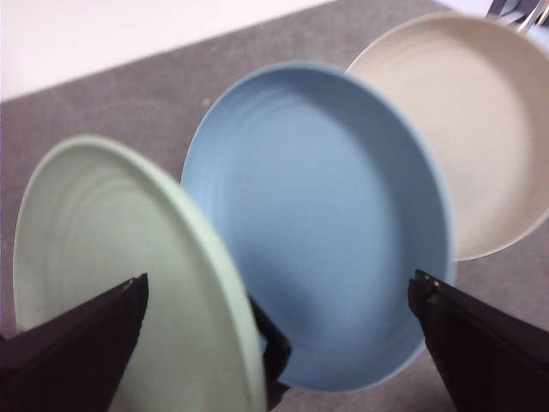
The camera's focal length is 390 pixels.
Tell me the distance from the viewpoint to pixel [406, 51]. 34.7 centimeters
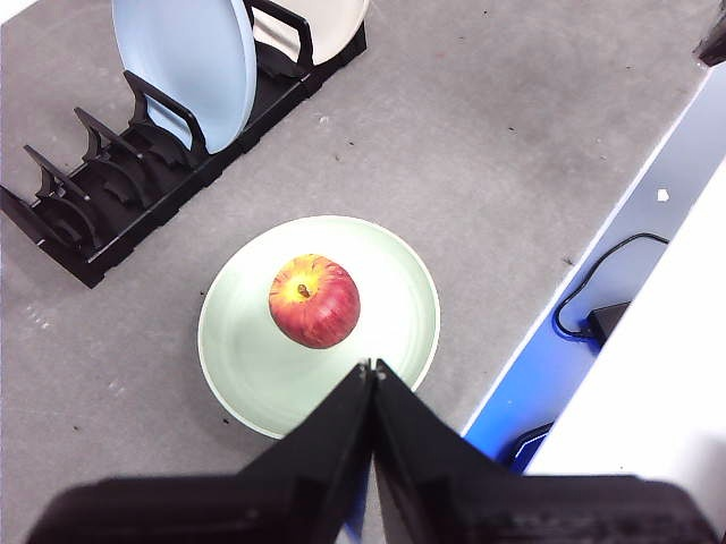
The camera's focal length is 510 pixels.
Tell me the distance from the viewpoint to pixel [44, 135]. 59.4 centimeters
